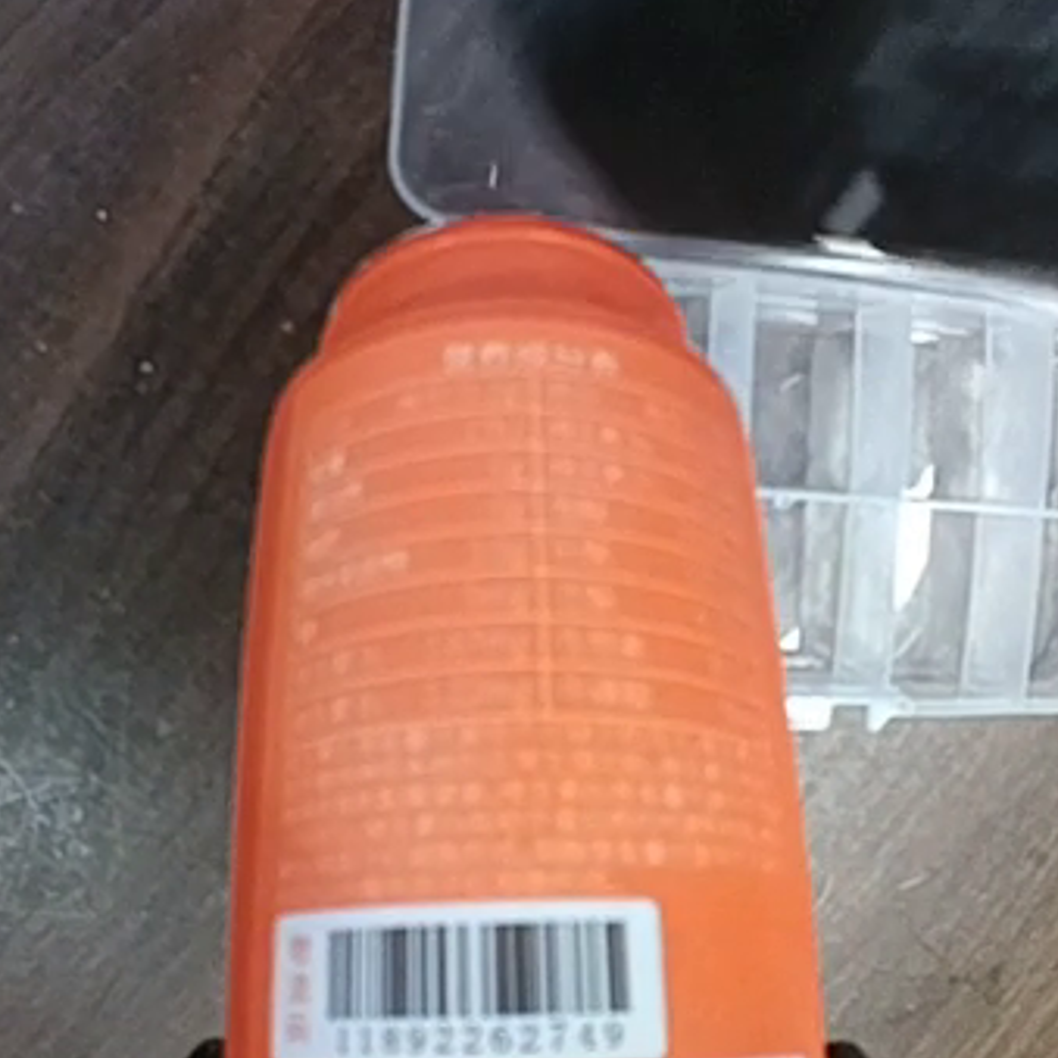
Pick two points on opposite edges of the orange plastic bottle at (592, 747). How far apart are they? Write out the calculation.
True span: about 4.4 cm
Edge pixels: (241, 747), (791, 747)
Apparent span = 791 - 241 = 550 px
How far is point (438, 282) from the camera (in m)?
0.10
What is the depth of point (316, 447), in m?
0.09
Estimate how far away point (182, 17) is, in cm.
14.8
